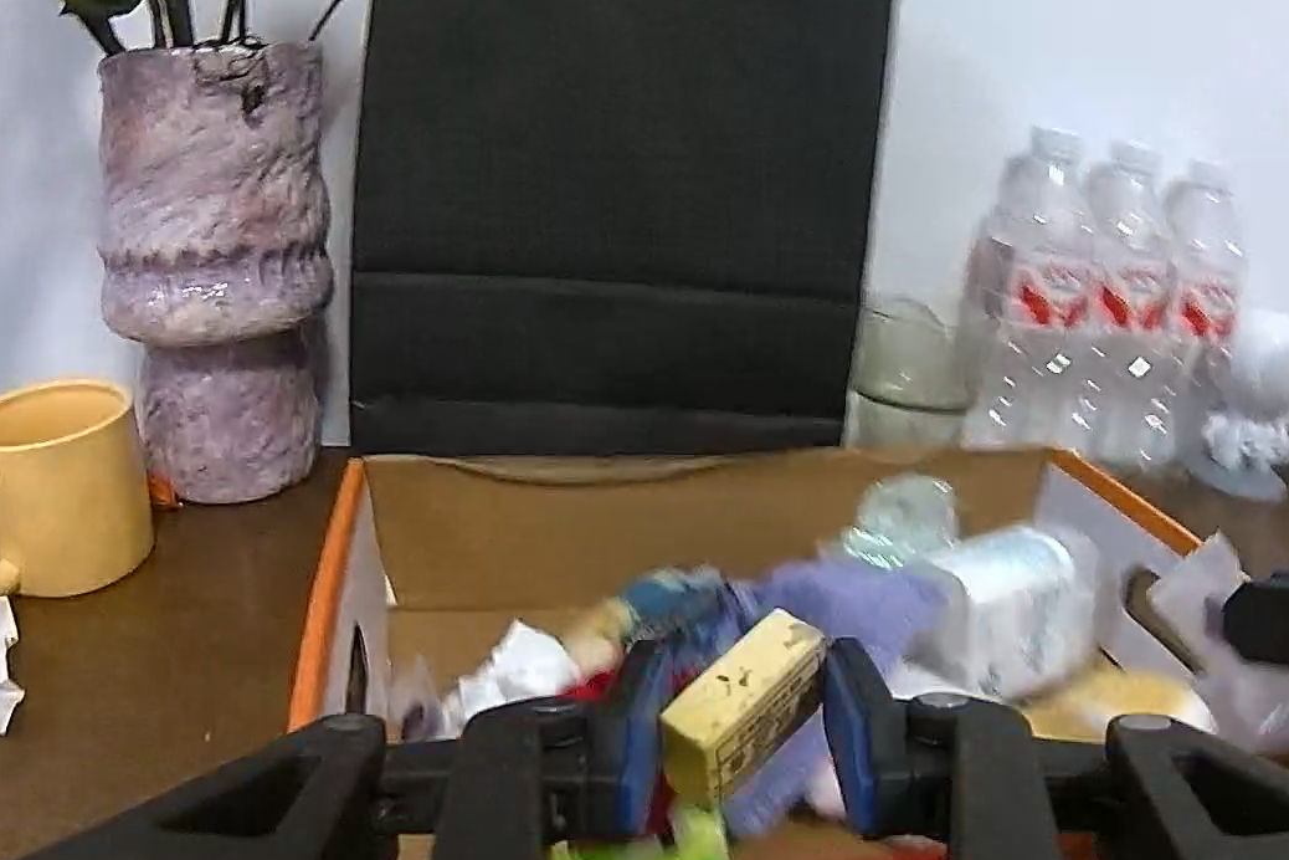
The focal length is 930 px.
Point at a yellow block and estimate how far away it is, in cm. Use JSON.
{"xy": [729, 720], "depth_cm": 13.6}
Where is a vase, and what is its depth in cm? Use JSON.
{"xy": [211, 242], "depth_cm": 37.9}
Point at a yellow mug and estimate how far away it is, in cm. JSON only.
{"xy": [54, 479], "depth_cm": 32.0}
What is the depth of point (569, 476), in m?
0.374
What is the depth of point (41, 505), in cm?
31.9
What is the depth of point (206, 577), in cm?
37.7
